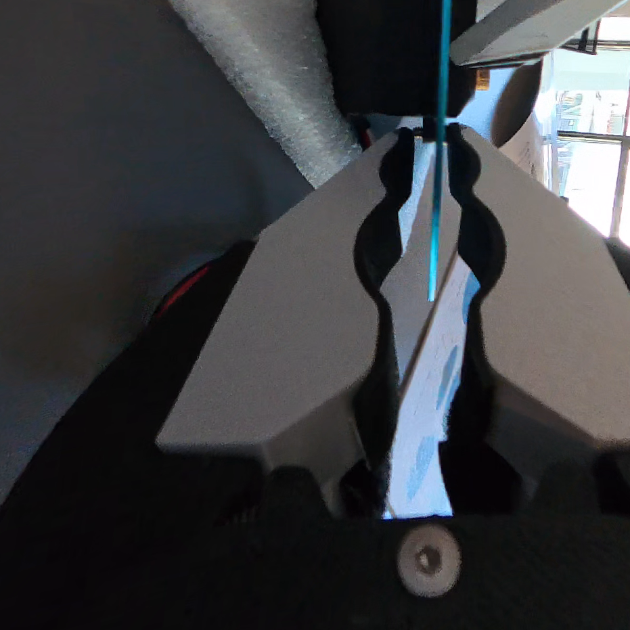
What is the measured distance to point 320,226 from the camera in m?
0.100

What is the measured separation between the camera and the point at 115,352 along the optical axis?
0.380 feet

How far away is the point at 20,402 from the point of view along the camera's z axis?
10.3cm

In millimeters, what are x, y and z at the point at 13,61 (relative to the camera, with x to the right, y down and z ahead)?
(-43, -38, 84)

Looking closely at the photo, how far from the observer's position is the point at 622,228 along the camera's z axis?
3664mm

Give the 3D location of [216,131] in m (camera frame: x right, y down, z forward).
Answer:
(-0.021, -0.041, 0.120)

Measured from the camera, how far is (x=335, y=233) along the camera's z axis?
0.098 metres

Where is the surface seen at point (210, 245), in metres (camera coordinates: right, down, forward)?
(-0.022, -0.017, 0.129)

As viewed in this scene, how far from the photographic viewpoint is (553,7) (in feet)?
0.336

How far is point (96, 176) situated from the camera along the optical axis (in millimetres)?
100

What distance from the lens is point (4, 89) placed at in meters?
0.084

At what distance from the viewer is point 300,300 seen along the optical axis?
88 mm
